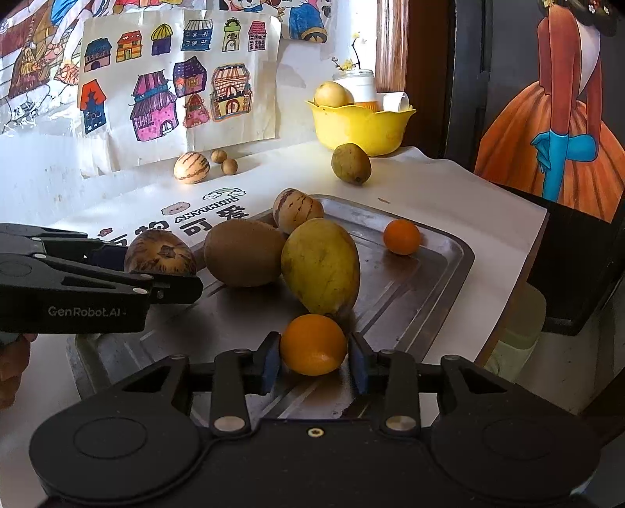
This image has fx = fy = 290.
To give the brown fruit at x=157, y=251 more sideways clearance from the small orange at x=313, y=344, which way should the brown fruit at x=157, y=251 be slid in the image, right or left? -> Left
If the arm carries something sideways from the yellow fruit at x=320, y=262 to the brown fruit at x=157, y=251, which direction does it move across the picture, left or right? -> Left
